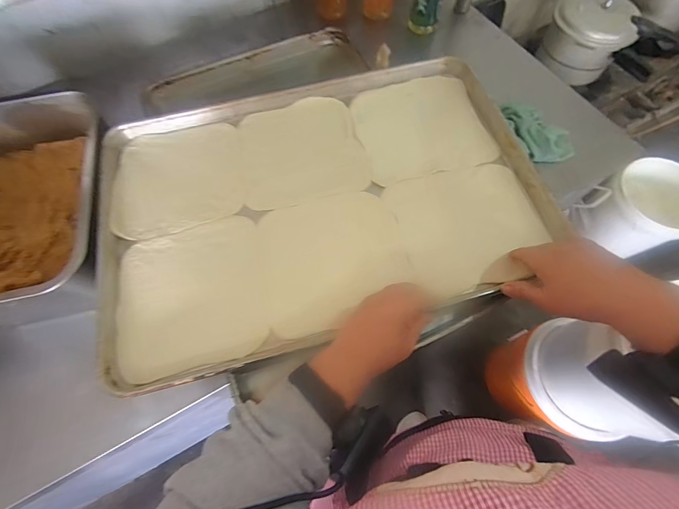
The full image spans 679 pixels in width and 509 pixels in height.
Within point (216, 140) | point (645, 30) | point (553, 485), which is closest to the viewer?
point (553, 485)

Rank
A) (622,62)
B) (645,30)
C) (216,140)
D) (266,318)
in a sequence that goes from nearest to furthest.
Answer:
(266,318) → (216,140) → (645,30) → (622,62)

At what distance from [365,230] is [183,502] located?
339mm

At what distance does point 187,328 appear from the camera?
38.7cm

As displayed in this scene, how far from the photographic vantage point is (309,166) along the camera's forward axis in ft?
1.565

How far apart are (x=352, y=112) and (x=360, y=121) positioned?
2.2 centimetres

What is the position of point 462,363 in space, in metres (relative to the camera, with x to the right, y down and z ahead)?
(0.442, 0.392, 1.144)

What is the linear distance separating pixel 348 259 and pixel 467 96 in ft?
1.106

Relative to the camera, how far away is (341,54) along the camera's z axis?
62.6 cm

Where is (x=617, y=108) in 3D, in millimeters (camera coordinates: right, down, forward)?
(1124, -593, 1291)

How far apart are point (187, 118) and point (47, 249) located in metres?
0.290

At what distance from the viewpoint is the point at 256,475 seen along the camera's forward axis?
23.7 cm

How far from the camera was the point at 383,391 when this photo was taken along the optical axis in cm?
110.6

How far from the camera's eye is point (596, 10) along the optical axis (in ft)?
3.535

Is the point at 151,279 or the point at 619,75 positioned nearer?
the point at 151,279

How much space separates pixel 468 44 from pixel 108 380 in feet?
3.430

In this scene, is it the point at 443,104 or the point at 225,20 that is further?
the point at 225,20

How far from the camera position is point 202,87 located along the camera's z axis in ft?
1.927

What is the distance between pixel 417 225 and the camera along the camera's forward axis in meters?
0.447

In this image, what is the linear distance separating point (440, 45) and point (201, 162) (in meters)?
0.754

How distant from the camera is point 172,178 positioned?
0.480 metres

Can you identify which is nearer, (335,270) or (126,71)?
(335,270)

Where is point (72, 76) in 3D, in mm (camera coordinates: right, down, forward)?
(-632, -421, 753)
